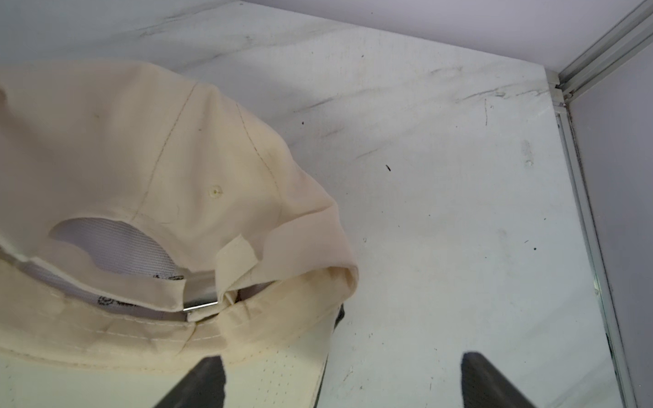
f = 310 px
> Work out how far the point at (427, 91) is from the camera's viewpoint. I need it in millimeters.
363
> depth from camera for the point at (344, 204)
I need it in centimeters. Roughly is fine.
30
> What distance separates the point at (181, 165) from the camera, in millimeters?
196
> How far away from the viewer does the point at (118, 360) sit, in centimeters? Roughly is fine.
17
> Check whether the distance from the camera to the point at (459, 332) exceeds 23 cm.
yes
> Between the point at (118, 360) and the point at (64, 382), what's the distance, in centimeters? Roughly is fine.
3
